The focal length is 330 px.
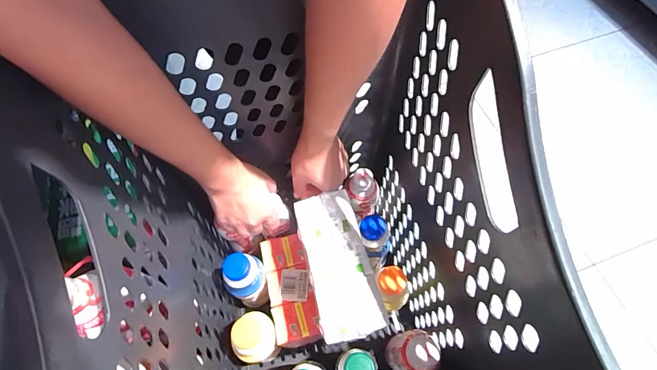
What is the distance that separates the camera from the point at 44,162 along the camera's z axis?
10.01 inches

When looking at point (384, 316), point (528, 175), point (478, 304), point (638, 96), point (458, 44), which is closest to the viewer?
point (528, 175)

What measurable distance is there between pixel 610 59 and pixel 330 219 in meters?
1.17

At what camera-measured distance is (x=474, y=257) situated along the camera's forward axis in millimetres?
356

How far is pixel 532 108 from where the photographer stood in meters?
0.25

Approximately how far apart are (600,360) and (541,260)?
7.1 cm

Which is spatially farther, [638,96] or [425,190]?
[638,96]

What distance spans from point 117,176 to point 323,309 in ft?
0.93

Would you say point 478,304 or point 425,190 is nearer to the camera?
point 478,304

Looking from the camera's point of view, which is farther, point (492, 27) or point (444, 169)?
point (444, 169)

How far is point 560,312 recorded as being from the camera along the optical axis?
25.0 cm

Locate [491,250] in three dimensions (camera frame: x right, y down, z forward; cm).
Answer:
(15.9, 6.4, 32.4)

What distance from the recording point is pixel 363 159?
2.084 ft

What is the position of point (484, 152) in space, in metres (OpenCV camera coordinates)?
(0.142, -0.030, 0.302)

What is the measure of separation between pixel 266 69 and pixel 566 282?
355mm

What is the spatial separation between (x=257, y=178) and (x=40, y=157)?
250mm

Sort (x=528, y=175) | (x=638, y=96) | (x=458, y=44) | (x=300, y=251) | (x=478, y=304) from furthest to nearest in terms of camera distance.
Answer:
(x=638, y=96) → (x=300, y=251) → (x=478, y=304) → (x=458, y=44) → (x=528, y=175)

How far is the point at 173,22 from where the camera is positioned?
12.92 inches

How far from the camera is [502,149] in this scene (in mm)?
281

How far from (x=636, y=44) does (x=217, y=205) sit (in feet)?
4.29

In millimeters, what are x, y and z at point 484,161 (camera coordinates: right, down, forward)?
(143, -22, 305)

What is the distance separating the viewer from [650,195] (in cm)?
98.6

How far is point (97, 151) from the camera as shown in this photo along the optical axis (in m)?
0.33
